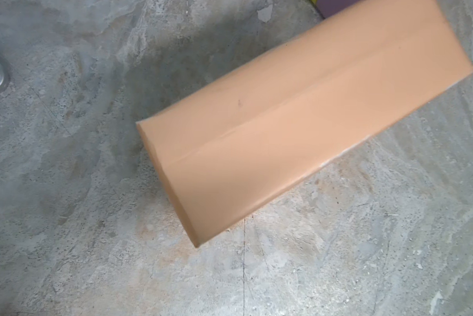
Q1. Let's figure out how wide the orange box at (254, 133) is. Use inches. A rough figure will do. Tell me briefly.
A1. The real-world width of the orange box at (254, 133) is close to 2 in.

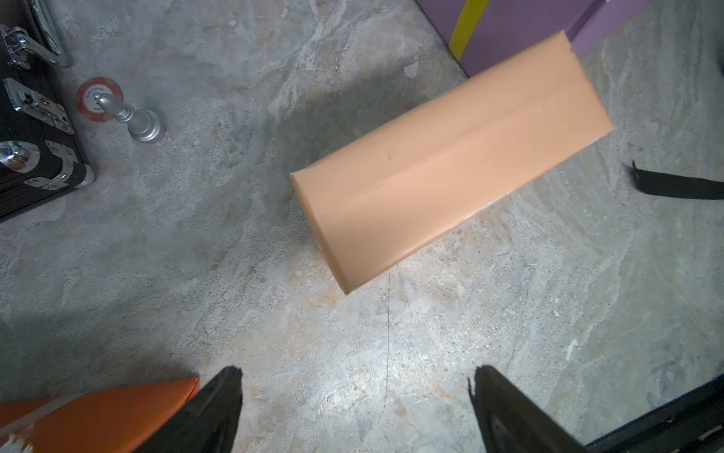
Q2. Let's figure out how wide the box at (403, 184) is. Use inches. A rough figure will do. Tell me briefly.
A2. The real-world width of the box at (403, 184) is close to 2 in.

